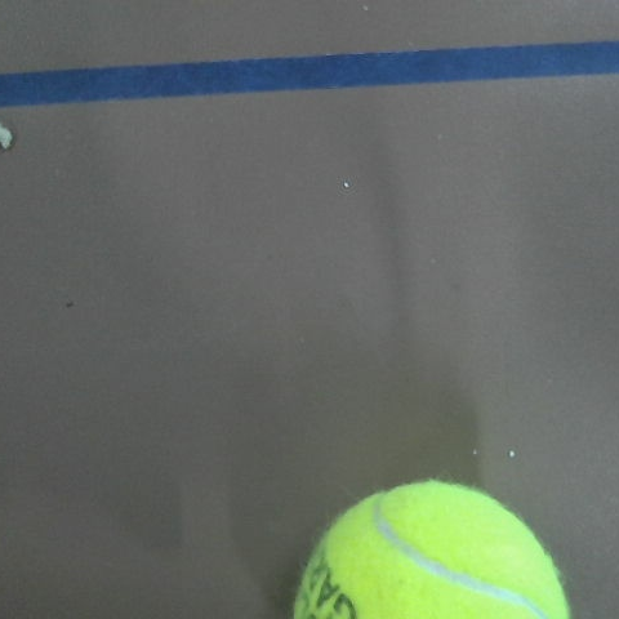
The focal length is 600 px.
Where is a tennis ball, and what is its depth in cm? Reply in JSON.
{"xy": [424, 548], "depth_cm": 13.3}
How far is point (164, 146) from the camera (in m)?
0.18
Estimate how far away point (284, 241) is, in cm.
18.1
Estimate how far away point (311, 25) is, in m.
0.18
